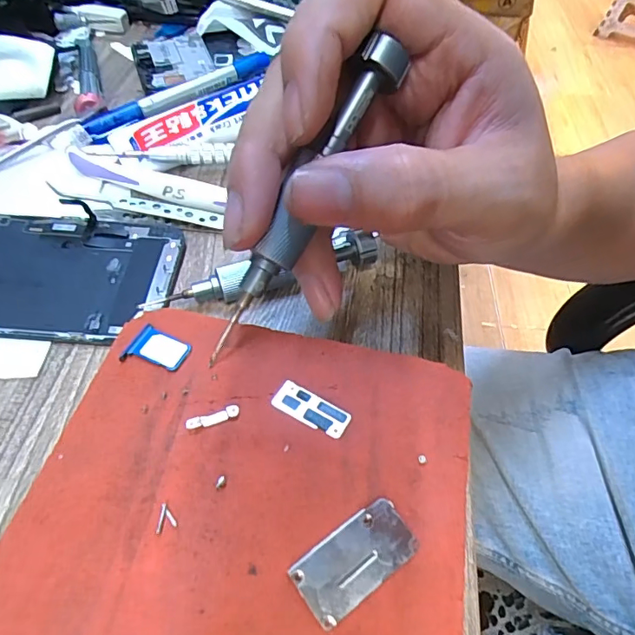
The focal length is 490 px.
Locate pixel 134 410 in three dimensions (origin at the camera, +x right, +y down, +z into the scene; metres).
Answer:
(-0.054, 0.028, 0.146)

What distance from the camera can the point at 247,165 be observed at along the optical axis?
0.454 feet

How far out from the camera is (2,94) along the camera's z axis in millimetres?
296

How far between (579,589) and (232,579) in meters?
0.33

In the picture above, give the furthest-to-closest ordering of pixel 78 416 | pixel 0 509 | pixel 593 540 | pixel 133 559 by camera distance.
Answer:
pixel 593 540 → pixel 0 509 → pixel 78 416 → pixel 133 559

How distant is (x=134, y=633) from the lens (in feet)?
0.37

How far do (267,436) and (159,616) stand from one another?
0.164 ft

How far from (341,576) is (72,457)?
0.259 feet

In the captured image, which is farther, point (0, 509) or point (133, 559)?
point (0, 509)

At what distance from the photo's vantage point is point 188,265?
236 mm

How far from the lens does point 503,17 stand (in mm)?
1461

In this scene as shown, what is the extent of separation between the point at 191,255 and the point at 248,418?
118 mm

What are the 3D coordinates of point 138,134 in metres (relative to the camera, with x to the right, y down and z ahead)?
(-0.100, -0.102, 0.277)

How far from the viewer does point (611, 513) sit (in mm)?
336

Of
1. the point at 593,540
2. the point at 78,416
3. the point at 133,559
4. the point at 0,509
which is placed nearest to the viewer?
the point at 133,559

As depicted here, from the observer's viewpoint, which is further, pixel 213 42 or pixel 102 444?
pixel 213 42

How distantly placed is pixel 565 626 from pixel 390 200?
0.42 meters

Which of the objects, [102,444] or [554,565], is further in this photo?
[554,565]

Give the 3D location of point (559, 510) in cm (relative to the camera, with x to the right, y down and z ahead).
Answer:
(17.0, 13.5, 34.6)

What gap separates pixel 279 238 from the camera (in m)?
0.14

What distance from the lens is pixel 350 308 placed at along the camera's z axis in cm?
22.1

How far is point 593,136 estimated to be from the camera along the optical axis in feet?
5.64

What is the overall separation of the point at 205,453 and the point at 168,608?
38mm
